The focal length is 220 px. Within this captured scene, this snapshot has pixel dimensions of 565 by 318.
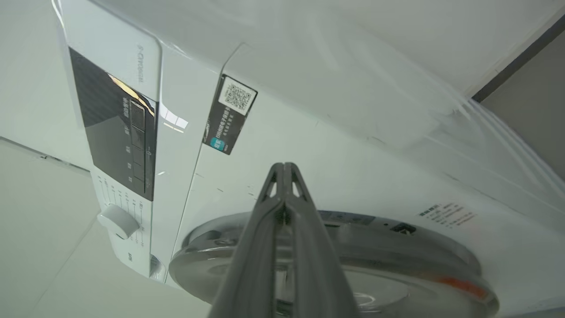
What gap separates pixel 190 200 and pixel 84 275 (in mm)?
1030

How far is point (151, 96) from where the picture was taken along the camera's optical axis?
17.8 centimetres

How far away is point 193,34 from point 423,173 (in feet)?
0.710

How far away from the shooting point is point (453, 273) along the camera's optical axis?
0.664ft

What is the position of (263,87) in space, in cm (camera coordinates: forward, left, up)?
(16.2, 1.2, 5.1)

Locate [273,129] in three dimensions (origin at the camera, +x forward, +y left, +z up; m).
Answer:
(0.175, 0.006, 0.022)

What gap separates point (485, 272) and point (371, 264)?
0.222 meters

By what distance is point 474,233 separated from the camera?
8.80 inches

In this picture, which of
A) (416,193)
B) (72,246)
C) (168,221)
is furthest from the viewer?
(72,246)

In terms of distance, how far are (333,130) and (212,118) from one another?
0.320 ft

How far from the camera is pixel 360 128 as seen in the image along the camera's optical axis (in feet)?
0.589

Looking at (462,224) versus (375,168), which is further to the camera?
(462,224)

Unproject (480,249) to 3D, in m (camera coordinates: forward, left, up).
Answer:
(0.243, -0.232, -0.108)

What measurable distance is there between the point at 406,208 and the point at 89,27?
1.008 ft

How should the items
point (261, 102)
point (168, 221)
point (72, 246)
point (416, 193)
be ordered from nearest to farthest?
point (261, 102) → point (416, 193) → point (168, 221) → point (72, 246)

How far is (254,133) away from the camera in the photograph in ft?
0.587

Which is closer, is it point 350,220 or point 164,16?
point 164,16

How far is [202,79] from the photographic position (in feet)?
0.526

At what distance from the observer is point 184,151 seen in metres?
0.203

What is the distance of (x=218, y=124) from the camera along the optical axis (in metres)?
0.180

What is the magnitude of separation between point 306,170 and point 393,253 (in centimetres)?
10.8

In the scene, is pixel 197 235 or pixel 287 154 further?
pixel 197 235

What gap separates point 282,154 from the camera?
186 millimetres
